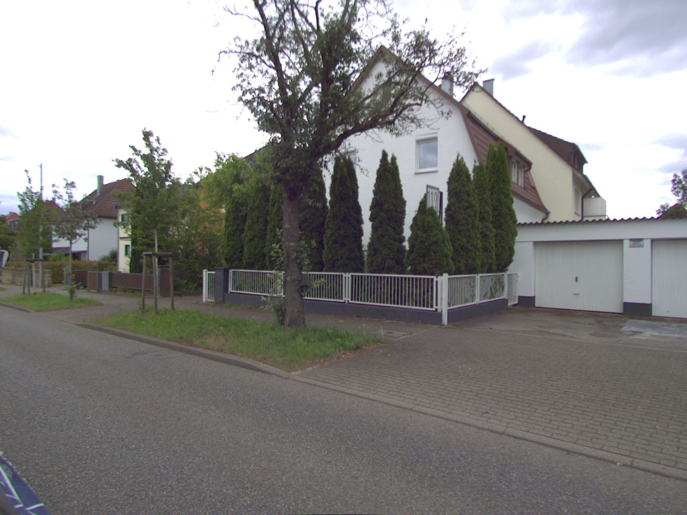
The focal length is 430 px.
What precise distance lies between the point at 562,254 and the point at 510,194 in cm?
280

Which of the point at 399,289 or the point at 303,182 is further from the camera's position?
the point at 399,289

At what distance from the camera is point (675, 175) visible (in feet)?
135

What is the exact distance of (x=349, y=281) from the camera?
11.2 m

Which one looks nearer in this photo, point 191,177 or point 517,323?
point 517,323

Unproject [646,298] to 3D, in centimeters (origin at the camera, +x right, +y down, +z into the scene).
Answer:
(833, 111, 1186)

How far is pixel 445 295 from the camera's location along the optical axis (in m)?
9.70

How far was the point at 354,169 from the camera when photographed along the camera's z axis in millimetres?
11994

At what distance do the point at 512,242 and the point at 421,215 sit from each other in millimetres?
3841

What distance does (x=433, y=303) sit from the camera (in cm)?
961

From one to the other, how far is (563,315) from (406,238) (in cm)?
514

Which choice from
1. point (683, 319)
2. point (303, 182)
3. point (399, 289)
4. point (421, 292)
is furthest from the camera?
point (683, 319)

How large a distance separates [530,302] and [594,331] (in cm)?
436

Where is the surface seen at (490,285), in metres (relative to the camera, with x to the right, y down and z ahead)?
(4.11, 0.76, 12.01)

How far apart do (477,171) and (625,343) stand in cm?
619

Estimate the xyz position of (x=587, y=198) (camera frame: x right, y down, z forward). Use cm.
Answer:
(1473, -344, 2595)

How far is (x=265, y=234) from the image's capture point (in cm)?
1376

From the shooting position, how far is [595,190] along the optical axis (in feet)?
87.1

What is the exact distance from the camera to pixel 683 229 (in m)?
11.3

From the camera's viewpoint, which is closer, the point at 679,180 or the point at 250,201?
the point at 250,201

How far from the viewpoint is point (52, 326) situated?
1147 cm

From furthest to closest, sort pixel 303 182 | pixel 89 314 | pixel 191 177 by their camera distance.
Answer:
pixel 191 177
pixel 89 314
pixel 303 182

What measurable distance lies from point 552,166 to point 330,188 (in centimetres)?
1669
